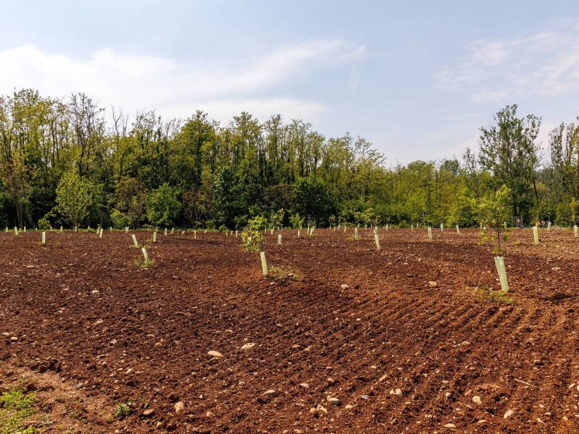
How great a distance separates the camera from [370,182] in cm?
4658

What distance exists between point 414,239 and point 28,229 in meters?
30.7

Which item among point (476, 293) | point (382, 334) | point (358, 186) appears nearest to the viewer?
point (382, 334)

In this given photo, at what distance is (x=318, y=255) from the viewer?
13.4 meters

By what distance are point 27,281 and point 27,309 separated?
2294 millimetres

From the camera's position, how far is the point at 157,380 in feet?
15.9

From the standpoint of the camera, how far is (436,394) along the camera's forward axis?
4371 mm

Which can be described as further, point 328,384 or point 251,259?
point 251,259

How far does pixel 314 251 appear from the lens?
14.5 metres

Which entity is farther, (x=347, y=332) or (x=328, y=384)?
(x=347, y=332)

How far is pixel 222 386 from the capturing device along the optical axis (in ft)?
15.6

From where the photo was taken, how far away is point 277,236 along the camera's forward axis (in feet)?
82.3

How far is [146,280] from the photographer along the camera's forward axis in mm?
9532

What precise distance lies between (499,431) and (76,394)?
4603 millimetres

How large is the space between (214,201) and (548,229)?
25.7 meters

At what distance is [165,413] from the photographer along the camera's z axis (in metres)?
4.20

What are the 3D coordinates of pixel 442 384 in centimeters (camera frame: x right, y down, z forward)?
(178, 196, 457)

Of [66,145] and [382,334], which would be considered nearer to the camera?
[382,334]

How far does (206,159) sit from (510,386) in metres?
42.2

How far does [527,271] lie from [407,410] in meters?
7.15

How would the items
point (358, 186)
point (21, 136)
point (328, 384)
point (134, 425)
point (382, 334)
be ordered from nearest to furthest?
point (134, 425), point (328, 384), point (382, 334), point (21, 136), point (358, 186)

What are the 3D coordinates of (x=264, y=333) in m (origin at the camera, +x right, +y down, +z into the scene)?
(-0.41, 1.90, 6.26)

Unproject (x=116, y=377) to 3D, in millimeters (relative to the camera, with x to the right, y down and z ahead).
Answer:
(-2246, 2079, 4940)
